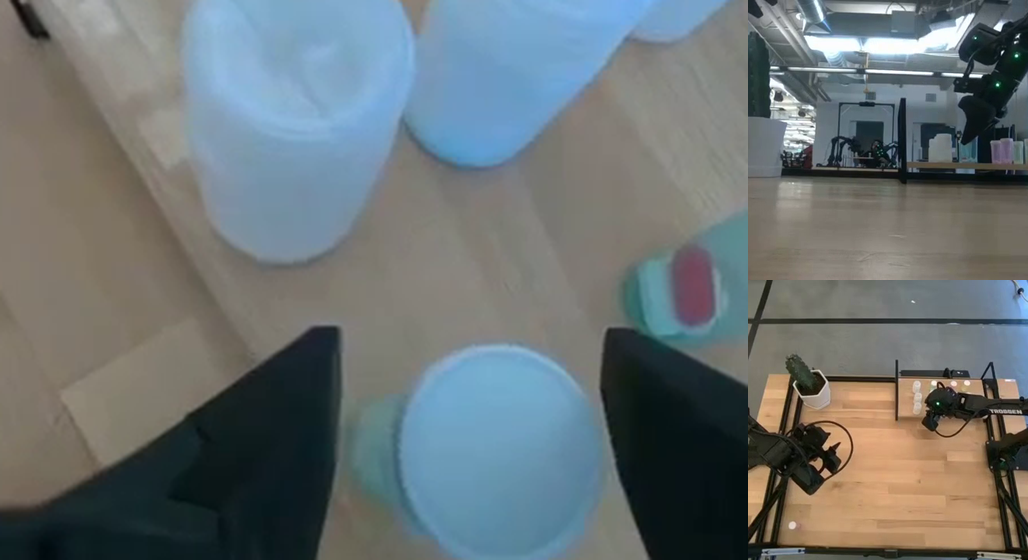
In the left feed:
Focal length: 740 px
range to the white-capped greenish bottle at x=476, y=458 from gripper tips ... 22 mm
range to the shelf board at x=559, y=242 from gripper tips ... 64 mm
